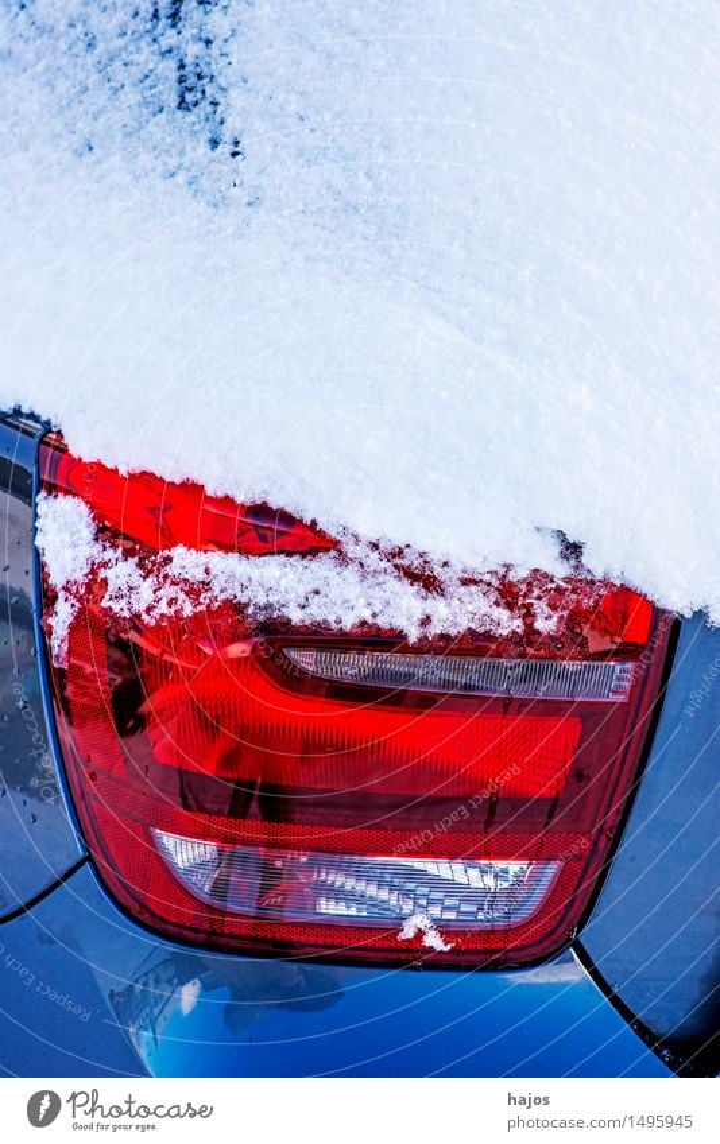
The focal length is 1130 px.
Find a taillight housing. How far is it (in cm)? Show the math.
Position in the image: (344, 749)
Edges: (53, 679), (619, 819)
Span in the image = sqrt((619 - 53)^2 + (819 - 679)^2) = 583 px
Actual span ≈ 33.4 cm
Depth = focal length * actual span / span in the image = 1130 * 33.4 / 583 = 64.7 cm
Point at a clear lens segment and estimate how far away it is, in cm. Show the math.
Position in the image: (357, 883)
Edges: (171, 871), (544, 899)
Span in the image = sqrt((544 - 171)^2 + (899 - 871)^2) = 374 px
Actual span ≈ 22.2 cm
Depth = focal length * actual span / span in the image = 1130 * 22.2 / 374 = 67.1 cm
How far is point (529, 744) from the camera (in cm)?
63.8
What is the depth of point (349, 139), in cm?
83.9
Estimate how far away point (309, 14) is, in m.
0.86
